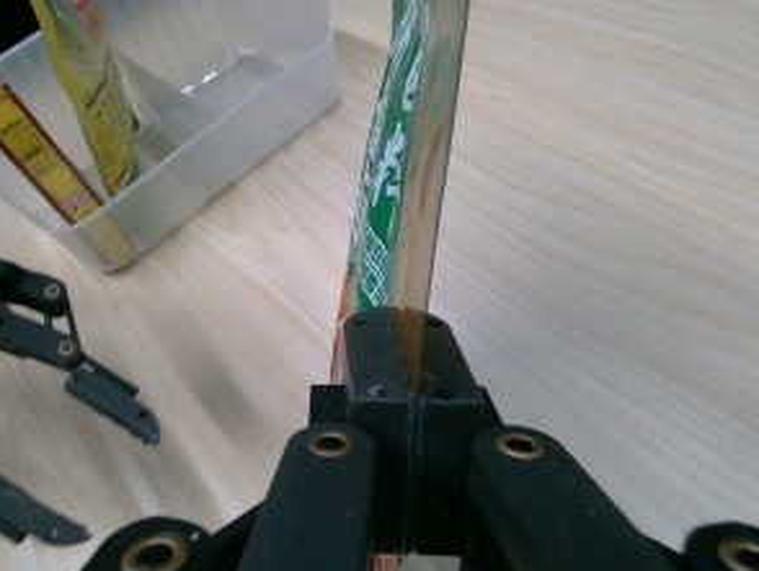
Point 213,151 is 36 millimeters above the work surface.
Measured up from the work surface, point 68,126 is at 35 millimeters.
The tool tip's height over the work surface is 145 millimeters.
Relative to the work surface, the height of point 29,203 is 68 millimeters.
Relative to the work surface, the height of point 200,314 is 0 millimeters.
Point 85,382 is 87 millimeters above the work surface.
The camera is 240 millimeters above the work surface.
